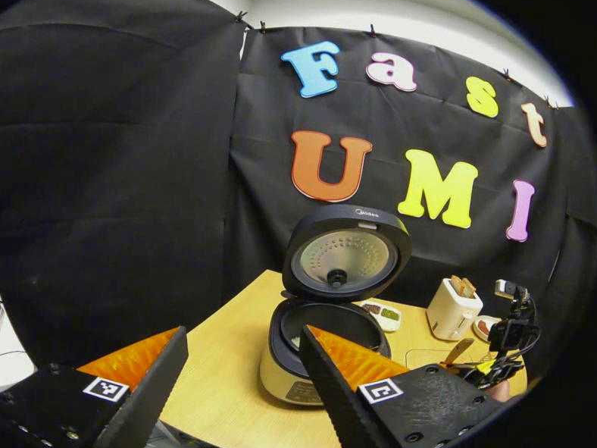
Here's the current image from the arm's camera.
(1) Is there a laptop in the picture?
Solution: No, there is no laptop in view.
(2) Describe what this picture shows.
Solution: A gripper with black and orange fingers faces an open rice cooker on a table, with a white toaster holding bread nearby and colorful letters spelling "Fast UMI" on a black curtain behind.
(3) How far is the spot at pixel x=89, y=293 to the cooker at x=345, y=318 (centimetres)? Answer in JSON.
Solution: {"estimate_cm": 77.6}
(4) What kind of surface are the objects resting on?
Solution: A light wooden table.
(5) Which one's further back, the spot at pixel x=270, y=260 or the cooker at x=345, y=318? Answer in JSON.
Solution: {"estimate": "spot at pixel x=270, y=260"}
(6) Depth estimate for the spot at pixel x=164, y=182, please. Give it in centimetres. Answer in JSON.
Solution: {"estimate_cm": 71.7}
